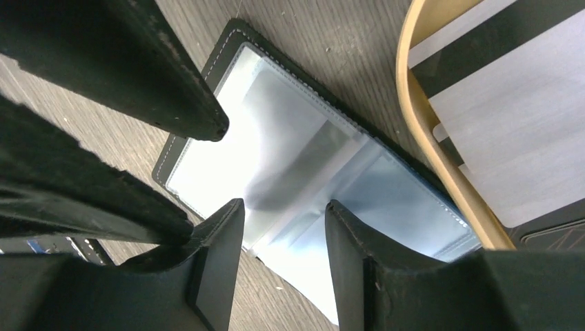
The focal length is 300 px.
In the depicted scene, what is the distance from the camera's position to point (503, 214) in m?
0.12

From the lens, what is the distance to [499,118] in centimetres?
10.2

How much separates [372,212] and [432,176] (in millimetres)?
31

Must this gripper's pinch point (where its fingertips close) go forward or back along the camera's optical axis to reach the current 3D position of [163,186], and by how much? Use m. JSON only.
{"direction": "forward", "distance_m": 0.027}

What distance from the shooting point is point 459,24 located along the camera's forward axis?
3.71 inches

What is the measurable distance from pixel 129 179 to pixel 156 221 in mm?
13

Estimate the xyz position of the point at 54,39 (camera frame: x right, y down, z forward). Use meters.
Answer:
(-0.056, -0.031, 0.070)

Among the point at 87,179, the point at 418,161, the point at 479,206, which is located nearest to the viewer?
the point at 87,179

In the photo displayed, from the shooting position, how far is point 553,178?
0.11m

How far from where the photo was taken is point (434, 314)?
46 mm

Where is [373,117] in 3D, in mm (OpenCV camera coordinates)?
(37, -22, 130)

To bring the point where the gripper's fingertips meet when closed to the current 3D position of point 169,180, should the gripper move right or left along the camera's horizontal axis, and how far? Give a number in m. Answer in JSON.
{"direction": "left", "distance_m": 0.066}

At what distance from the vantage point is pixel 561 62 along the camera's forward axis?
0.09 metres

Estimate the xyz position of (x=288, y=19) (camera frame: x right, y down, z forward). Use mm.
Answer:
(0, -62, 123)

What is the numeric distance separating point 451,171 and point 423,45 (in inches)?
1.69

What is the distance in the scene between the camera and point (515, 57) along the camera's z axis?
94mm

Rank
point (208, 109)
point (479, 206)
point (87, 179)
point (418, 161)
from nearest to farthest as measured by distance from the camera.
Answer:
point (87, 179) → point (208, 109) → point (479, 206) → point (418, 161)

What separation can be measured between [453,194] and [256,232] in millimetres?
104

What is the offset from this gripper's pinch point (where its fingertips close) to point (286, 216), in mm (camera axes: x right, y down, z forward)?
(2, 7, 5)

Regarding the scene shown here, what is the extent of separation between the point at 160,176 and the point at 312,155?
0.09m

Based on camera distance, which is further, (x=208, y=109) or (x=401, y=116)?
(x=401, y=116)

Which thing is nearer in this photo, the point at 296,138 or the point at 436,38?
the point at 436,38

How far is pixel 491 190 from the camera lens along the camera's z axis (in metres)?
0.12

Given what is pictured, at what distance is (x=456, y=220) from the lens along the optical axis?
129mm

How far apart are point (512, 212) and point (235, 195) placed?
0.12 m

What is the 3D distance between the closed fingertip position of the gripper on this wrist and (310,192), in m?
0.01
